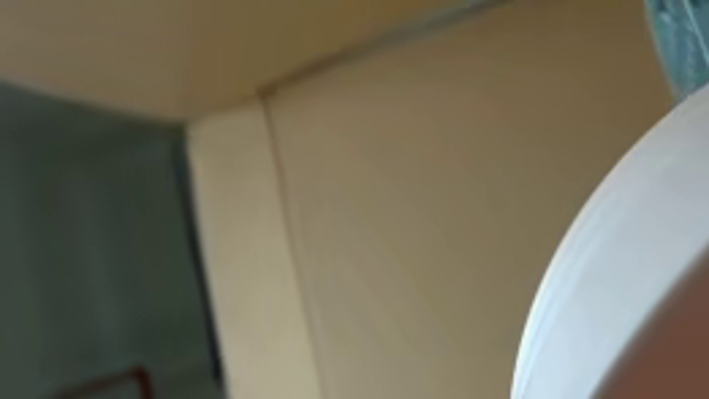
Is the camera more than 200 centimetres away from the surface at 607,99? Write 1 for yes and 0 for no.
=> 0
What's the camera depth reading for the surface at 156,109? Round it. Say it as you would aloud.
=> one hundred ten centimetres
Compare the depth of the surface at 416,302 and the surface at 120,351; which is closer to the camera?
=> the surface at 416,302
Need to know how much deeper the surface at 169,294 is than the surface at 476,308. Round it. Say it as you would aloud.
=> one hundred eighty-one centimetres
Please determine how far apart the surface at 346,343 and the surface at 156,109 are. Round it. Say it as you would aloud.
=> forty centimetres
how far away is the surface at 346,343 from the camera in this shot
Round it. Say it as you would aloud.
=> one hundred twenty-three centimetres
Find the real distance, not the image one, between the surface at 476,308 and the surface at 120,351. Round it. Say it as you would aloud.
=> two hundred five centimetres
